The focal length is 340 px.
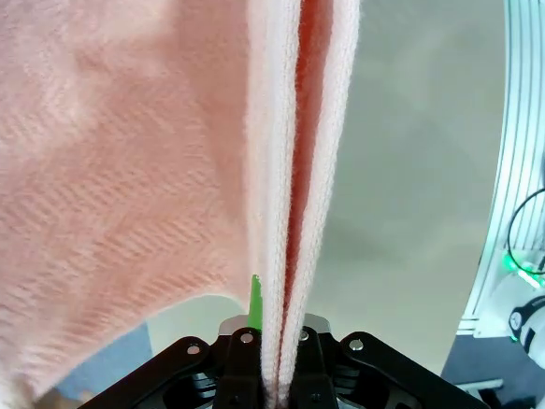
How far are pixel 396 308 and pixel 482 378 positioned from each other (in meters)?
1.719

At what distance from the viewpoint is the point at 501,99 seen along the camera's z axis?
430mm

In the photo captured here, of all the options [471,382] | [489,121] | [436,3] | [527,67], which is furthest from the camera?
[471,382]

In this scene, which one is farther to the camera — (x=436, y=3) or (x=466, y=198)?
(x=466, y=198)

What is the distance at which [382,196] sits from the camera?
0.494 m

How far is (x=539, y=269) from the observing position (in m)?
0.596

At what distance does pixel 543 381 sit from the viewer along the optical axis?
154.9 centimetres

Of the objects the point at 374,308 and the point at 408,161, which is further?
the point at 374,308

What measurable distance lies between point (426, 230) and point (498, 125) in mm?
208

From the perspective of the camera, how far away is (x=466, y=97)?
438mm

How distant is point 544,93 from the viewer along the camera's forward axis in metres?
0.532

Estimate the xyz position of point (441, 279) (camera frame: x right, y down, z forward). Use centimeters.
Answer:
(28.9, 12.9, 52.0)

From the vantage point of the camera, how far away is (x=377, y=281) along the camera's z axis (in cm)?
53.2

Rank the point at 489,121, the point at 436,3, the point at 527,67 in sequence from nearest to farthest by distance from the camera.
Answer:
the point at 436,3 < the point at 489,121 < the point at 527,67

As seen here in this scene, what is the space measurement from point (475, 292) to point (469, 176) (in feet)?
1.193

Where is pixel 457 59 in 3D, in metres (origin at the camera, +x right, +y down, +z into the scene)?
(0.278, -0.219, 0.424)

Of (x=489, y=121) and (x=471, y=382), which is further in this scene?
(x=471, y=382)

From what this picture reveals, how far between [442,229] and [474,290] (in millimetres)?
310

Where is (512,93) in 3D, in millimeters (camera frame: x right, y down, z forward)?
(494, -228, 546)

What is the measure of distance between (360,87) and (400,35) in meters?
0.102

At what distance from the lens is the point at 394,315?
546 millimetres

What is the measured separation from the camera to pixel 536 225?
2.006 feet

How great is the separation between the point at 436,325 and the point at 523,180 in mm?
368
